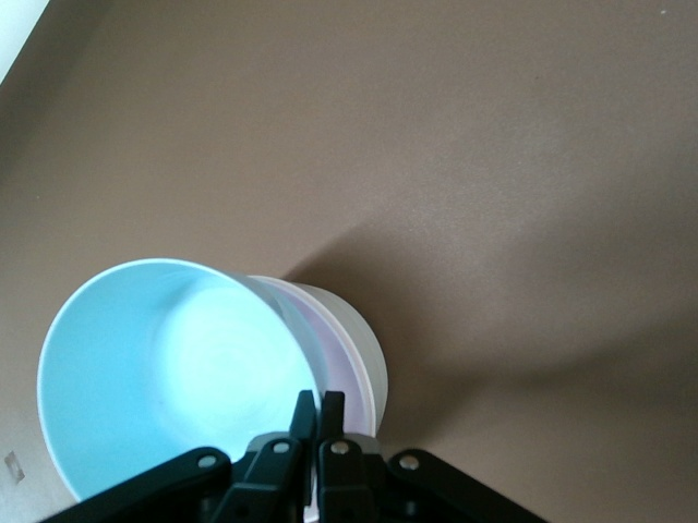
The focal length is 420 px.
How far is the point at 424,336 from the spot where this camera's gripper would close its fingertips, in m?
0.075

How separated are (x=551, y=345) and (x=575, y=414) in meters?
0.032

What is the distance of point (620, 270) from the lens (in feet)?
0.575

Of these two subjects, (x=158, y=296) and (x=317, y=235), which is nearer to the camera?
(x=158, y=296)

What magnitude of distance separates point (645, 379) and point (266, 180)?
214mm

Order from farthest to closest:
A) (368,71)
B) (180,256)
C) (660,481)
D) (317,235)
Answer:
(180,256), (317,235), (368,71), (660,481)

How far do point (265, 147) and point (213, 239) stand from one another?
70 mm

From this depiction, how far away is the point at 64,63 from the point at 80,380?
0.283m

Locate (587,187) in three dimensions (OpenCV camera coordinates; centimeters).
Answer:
(10.0, -3.2, 17.8)

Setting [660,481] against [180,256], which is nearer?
[660,481]

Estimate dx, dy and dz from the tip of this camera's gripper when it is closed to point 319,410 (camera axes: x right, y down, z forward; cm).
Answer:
(0.0, -1.0, -2.1)

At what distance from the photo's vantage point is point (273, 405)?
194mm

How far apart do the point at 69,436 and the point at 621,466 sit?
0.230m

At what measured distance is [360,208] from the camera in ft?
0.744

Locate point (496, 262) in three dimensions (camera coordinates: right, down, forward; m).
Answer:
(0.068, -0.001, 0.198)

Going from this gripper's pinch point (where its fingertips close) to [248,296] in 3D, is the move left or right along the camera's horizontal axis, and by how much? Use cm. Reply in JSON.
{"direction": "left", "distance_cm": 3.6}

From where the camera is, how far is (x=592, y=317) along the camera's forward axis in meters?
0.182

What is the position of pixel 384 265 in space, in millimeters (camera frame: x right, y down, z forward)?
(17, 1, 223)

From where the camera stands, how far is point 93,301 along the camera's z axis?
0.163 metres

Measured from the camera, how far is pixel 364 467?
0.109 meters

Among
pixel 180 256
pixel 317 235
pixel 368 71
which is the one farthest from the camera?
pixel 180 256

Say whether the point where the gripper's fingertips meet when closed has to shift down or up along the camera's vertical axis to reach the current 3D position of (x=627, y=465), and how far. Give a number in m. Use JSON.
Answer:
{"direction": "down", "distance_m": 0.028}

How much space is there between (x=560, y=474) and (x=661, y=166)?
14.1 cm

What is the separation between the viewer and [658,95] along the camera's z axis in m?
0.165

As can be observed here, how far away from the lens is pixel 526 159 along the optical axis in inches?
7.40

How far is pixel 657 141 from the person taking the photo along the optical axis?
16.6 centimetres

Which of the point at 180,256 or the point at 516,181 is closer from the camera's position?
the point at 516,181
